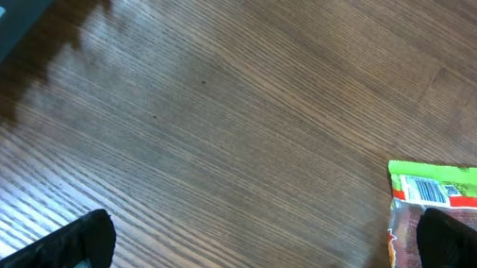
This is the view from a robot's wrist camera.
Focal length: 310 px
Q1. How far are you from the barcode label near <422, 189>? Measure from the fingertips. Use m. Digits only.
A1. 0.209

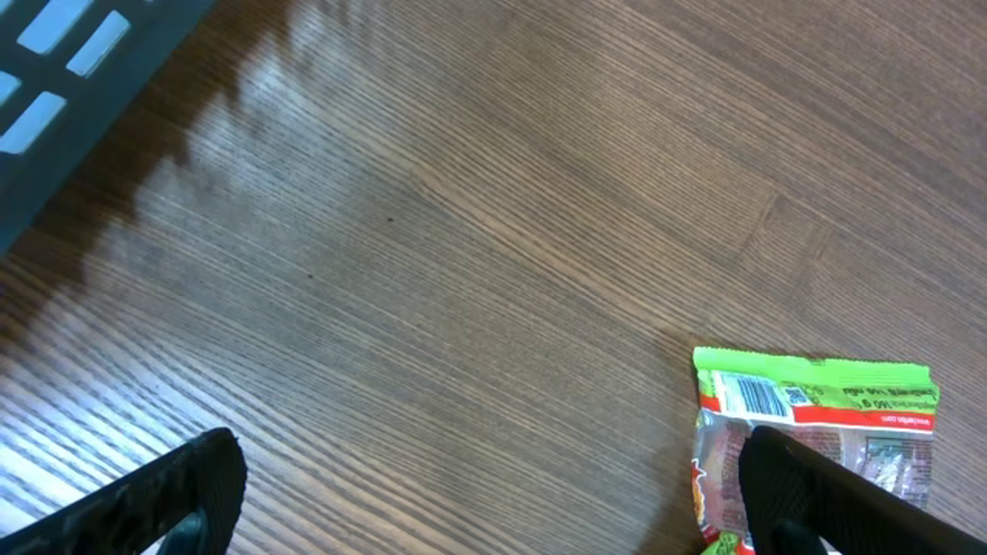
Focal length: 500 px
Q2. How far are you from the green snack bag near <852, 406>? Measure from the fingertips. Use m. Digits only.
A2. 0.256

